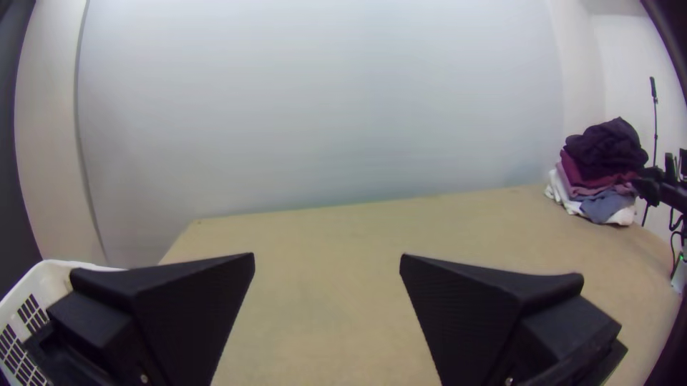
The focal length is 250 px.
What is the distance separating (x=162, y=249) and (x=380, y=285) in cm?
58.9

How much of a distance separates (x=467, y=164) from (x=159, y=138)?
33.89 inches

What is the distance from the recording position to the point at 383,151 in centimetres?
60.4

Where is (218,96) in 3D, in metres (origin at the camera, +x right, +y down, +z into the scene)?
(-0.243, -0.231, 0.488)

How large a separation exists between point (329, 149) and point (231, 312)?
1.707 feet

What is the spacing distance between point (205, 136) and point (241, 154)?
10.0 centimetres

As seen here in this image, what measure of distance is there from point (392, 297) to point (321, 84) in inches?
18.16

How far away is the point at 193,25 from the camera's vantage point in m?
0.414

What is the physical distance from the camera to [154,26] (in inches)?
15.16

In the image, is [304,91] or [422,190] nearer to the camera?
[304,91]

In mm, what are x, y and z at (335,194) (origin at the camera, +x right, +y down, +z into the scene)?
(24, -9, 615)

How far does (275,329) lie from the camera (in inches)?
9.60

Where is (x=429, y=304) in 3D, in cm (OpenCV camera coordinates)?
(3.9, 4.0, 8.1)

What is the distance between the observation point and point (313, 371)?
0.190 meters

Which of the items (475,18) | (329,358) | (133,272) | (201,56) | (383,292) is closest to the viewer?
(133,272)

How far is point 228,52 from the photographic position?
459mm

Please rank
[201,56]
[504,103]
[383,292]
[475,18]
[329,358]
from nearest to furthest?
[329,358] < [383,292] < [201,56] < [475,18] < [504,103]

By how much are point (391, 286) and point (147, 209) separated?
0.607 m

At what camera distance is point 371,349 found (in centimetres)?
21.3

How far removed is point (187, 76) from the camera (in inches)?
17.93

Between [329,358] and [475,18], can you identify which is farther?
[475,18]

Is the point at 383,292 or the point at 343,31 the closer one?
the point at 383,292

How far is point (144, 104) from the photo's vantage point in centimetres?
45.0
